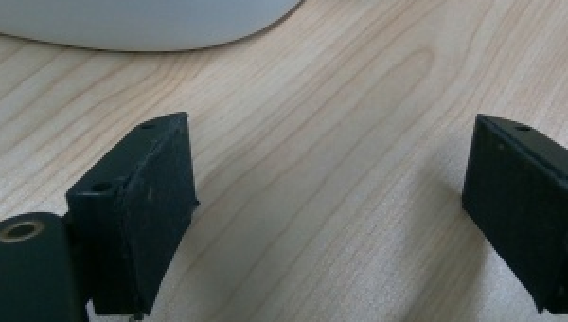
Distance between the point at x=319, y=268 and the point at x=561, y=107 please
Use centimetres. Number only. Answer: 8.4
Find which of the point at x=213, y=196 and the point at x=152, y=137 lies farther from the camera. Answer: point at x=213, y=196
is the point at x=319, y=268 nearer to camera compared to the point at x=42, y=27
Answer yes or no. Answer: Yes
What is the distance between the camera and the point at x=502, y=209 (centimetres)? Number only. Answer: 7.8
the point at x=19, y=93 further than 30 cm from cam
Answer yes or no. Answer: No
